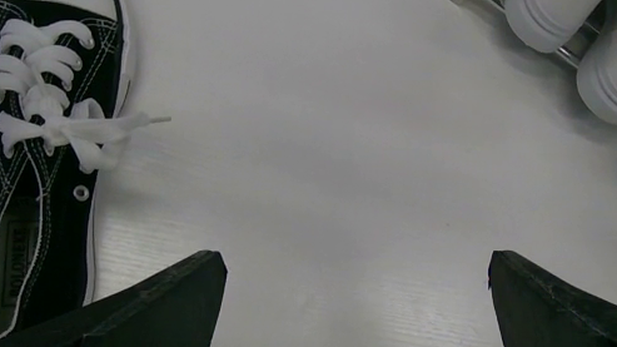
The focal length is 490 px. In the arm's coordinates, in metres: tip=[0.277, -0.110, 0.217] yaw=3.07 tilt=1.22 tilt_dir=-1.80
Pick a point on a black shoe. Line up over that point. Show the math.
Black shoe: at (53, 46)
Going straight down, the gripper lands at: (249, 313)
Gap right in the image ≈ -0.126 m
Gap up in the image ≈ 0.135 m
Image right, in the arm's axes = (cos(yaw), sin(yaw)) = (cos(3.07), sin(3.07)) = (-0.997, 0.072)
Image up, in the arm's axes = (-sin(yaw), cos(yaw)) = (-0.072, -0.997)
Move = gap right × image right + gap up × image up = -0.126 × (-0.997, 0.072) + 0.135 × (-0.072, -0.997) = (0.116, -0.144) m
Goal = tip + move = (0.277, -0.110) + (0.116, -0.144) = (0.393, -0.254) m
Distance to move = √(0.116² + (-0.144)²) = 0.185 m
Lined up to begin with (within 0.02 m)? 0.185 ≥ 0.02, so no
